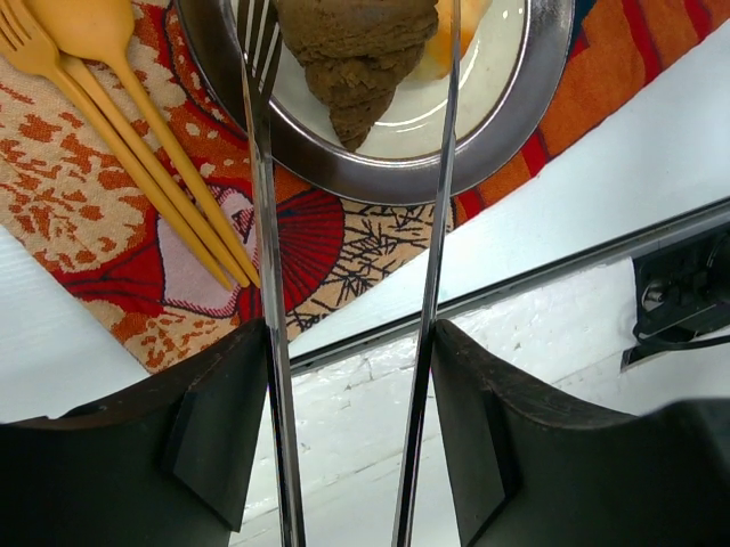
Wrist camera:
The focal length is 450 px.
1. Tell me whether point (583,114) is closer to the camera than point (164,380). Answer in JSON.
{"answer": false}
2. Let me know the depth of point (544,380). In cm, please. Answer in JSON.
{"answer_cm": 36.4}
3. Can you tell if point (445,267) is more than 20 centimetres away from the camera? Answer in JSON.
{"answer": true}
